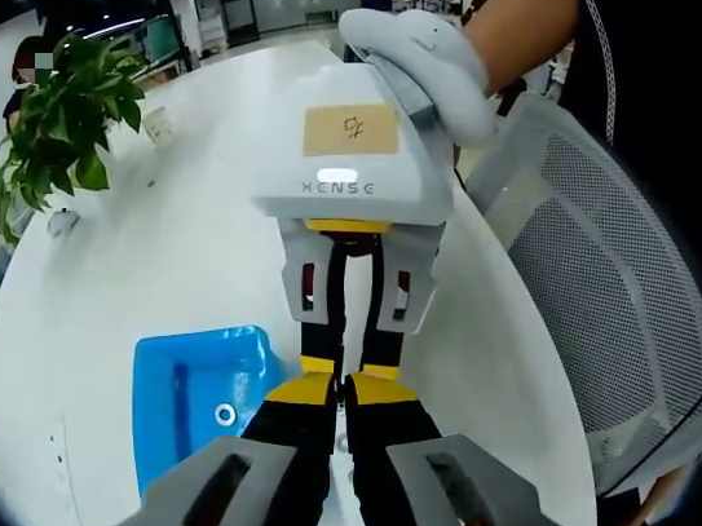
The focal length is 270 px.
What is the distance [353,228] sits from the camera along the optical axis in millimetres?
83

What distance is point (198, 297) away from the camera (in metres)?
0.253

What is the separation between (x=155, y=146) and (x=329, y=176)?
25.60 inches

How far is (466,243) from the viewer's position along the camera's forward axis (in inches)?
10.98

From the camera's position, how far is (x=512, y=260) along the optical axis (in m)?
0.326

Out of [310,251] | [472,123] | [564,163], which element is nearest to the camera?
[472,123]

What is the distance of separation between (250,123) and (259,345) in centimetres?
47.3

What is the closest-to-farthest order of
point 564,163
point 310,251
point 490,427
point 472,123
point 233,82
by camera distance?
point 472,123 → point 310,251 → point 490,427 → point 564,163 → point 233,82

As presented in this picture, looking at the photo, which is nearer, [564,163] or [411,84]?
[411,84]

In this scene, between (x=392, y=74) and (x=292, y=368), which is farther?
(x=292, y=368)

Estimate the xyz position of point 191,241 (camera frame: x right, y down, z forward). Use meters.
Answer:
(-0.198, -0.026, 0.299)

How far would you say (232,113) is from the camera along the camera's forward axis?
1.711 feet

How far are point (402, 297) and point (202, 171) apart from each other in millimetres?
405

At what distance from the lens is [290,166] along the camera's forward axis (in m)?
0.071

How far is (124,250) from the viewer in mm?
297

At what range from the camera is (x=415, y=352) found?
21.7 centimetres

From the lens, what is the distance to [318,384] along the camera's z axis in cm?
10.3

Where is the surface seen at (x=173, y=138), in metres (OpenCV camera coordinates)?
(-0.407, -0.284, 0.484)

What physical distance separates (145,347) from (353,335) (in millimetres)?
179

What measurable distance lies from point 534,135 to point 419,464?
1.092 feet

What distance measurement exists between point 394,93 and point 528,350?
0.244 metres

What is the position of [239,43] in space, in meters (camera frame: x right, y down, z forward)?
(-2.247, -4.522, 3.911)
